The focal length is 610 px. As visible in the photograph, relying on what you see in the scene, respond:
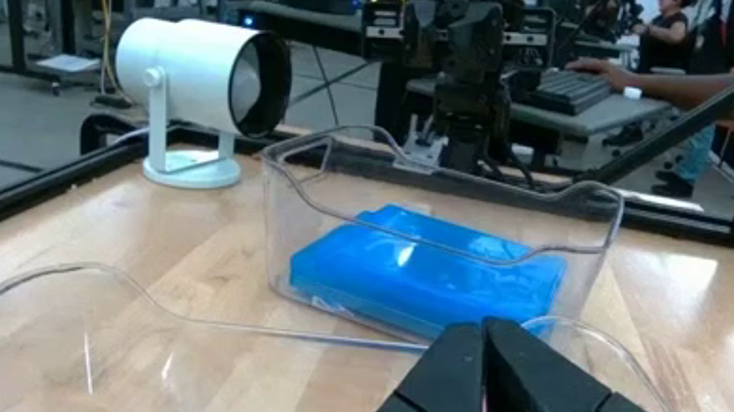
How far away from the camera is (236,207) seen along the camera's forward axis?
0.65 m

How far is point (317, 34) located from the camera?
4.311 feet

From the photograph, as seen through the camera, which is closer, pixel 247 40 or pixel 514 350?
pixel 514 350

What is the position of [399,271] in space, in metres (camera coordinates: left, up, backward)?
(-0.026, -0.050, -0.455)

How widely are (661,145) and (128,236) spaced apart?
1.951 feet

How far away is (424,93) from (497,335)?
1050 millimetres

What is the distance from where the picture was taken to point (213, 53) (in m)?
0.62

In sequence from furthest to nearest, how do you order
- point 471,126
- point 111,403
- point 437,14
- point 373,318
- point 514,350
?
1. point 471,126
2. point 437,14
3. point 373,318
4. point 111,403
5. point 514,350

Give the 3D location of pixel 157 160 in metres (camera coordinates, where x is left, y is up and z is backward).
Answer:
(0.223, 0.048, -0.675)

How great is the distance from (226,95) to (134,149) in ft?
0.59

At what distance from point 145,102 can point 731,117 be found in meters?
0.69

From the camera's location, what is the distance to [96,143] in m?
0.76

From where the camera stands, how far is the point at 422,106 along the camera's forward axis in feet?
3.73

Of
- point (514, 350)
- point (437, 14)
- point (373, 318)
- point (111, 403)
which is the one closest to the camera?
point (514, 350)

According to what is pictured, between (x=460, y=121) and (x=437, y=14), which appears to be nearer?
(x=437, y=14)

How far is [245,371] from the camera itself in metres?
0.40

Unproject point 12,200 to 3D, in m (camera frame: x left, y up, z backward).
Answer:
(0.312, 0.004, -0.563)

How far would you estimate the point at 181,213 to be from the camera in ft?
2.02

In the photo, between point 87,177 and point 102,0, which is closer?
point 87,177

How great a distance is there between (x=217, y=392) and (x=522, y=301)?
0.22m

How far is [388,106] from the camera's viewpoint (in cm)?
119.3

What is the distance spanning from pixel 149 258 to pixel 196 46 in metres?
0.23

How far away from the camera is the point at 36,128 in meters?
3.10
